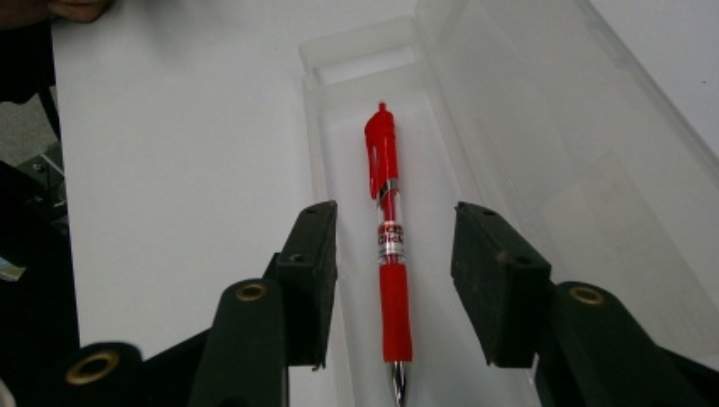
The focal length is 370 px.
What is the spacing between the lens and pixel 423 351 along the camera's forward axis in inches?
5.86

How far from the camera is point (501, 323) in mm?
74

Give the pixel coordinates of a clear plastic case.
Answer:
[339,102]

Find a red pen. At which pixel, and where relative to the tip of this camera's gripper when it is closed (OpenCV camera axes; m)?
[387,246], offset (0.004, 0.012, 0.049)

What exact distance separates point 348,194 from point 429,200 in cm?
4.2

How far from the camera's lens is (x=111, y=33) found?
0.311 meters

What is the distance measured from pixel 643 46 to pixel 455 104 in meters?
0.108

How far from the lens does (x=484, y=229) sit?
85mm

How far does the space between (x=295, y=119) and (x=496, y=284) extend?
0.577 feet

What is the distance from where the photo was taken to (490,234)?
82 millimetres

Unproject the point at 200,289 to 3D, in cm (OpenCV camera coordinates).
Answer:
(-7.7, 4.2, 18.0)

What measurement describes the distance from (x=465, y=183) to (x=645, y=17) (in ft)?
0.502

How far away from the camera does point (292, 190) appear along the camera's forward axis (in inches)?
7.83

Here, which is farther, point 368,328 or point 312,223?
point 368,328

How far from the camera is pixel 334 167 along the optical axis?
0.201 metres

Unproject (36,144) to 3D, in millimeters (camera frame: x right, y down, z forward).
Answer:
(-1239, -224, 1405)

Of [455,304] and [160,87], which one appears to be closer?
[455,304]

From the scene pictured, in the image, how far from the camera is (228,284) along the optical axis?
17.9 centimetres

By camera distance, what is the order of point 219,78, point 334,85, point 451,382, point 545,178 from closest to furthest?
point 451,382 < point 545,178 < point 334,85 < point 219,78
